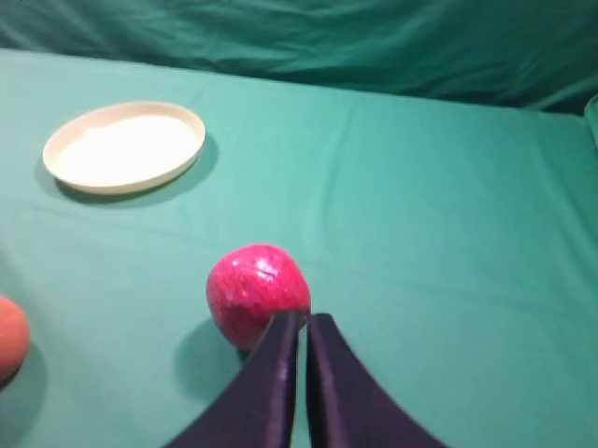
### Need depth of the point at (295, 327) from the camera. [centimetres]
Roughly 10.9 cm.

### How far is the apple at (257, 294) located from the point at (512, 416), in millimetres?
199 mm

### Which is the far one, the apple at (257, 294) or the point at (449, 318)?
It would be the point at (449, 318).

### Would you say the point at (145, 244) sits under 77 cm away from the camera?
yes

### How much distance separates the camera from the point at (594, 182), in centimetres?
It's 51.9 cm away.

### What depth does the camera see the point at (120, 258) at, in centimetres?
It's about 44.3 cm away.

